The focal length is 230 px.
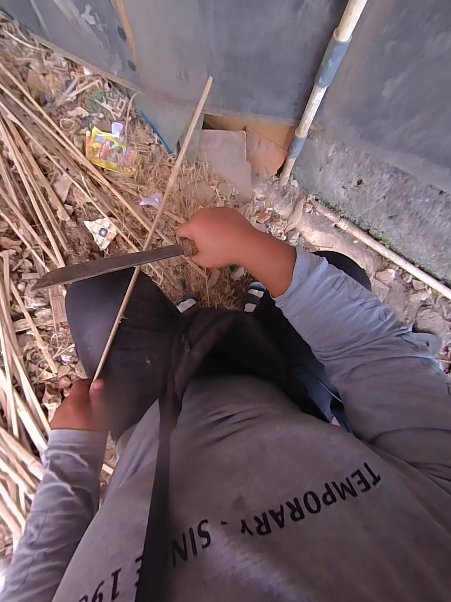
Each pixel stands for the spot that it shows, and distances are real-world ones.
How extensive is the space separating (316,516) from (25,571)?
0.347m

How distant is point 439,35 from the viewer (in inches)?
14.27

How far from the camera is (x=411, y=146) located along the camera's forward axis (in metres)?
0.507

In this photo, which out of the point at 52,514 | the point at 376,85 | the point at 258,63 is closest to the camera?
the point at 52,514

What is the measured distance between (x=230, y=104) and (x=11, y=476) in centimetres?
116.7

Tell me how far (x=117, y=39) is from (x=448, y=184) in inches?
34.88

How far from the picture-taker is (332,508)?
0.597 ft

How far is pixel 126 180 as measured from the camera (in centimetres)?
78.7

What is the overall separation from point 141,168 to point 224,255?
2.125 feet

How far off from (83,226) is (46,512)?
767mm

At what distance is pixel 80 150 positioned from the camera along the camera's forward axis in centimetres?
77.3

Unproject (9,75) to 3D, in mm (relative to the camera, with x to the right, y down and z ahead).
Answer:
(-727, -760, 791)

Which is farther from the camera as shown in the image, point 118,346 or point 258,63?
point 258,63

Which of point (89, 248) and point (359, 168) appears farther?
point (89, 248)

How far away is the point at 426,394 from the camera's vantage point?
227 millimetres

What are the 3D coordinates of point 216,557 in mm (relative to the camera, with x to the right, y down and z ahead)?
(-7, 184, 165)

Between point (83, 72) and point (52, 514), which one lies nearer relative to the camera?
point (52, 514)

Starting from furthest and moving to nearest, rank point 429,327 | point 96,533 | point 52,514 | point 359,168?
1. point 429,327
2. point 359,168
3. point 52,514
4. point 96,533

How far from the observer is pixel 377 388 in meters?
0.249

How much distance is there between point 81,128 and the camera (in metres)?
0.784

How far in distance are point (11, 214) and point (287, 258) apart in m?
0.947

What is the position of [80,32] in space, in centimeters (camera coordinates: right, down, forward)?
(-40.1, -74.3, 64.9)

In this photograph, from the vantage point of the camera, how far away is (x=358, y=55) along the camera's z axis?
43.1cm
